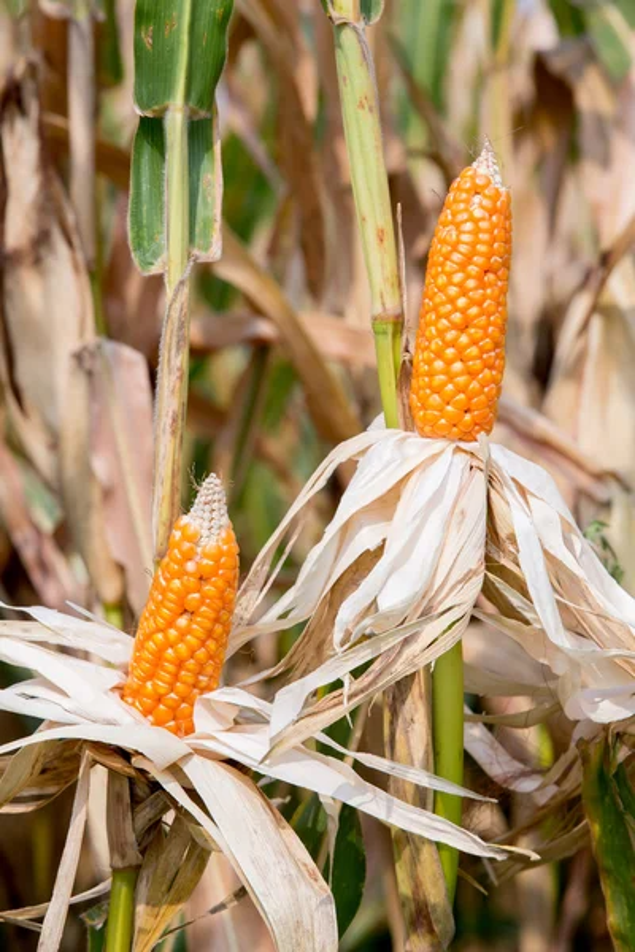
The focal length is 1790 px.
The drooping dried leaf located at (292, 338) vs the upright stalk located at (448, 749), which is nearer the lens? upright stalk
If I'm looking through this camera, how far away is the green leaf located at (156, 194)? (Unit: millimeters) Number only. 1043
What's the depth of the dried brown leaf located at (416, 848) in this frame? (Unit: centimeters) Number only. 95.2
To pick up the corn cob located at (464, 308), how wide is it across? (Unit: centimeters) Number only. 4.3
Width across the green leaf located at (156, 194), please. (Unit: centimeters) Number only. 5.2
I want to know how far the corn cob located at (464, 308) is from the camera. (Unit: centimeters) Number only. 92.3
